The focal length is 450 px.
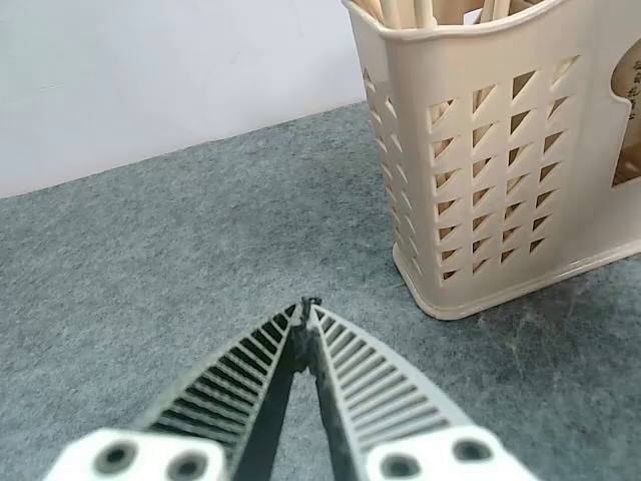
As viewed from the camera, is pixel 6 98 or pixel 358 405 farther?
pixel 6 98

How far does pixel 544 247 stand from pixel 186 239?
0.837 feet

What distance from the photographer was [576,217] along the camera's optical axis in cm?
22.2

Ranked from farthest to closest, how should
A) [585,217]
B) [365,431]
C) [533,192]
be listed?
1. [585,217]
2. [533,192]
3. [365,431]

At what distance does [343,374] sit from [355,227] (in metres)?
0.227

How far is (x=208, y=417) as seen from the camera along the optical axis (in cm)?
8.6

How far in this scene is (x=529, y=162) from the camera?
0.623 feet

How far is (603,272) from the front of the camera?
24.8 centimetres

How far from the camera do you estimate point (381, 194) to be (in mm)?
343

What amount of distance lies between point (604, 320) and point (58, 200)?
472 millimetres

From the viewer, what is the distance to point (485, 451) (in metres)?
0.074

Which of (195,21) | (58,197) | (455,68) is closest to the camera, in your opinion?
(455,68)

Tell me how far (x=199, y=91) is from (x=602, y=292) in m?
0.374

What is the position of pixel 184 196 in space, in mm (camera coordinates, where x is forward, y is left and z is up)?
(407, 121, 38)

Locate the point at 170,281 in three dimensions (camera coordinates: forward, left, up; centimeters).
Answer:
(32.9, 10.8, -3.0)

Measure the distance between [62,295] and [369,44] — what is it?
30.1 centimetres

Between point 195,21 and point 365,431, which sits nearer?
point 365,431

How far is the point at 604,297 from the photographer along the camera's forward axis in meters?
0.237

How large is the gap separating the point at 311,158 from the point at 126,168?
8.10 inches

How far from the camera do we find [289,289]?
0.969 feet

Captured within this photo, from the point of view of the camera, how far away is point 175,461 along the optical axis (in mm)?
71

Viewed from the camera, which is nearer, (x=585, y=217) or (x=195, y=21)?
(x=585, y=217)

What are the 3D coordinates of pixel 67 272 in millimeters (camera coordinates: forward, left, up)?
(367, 204, -26)
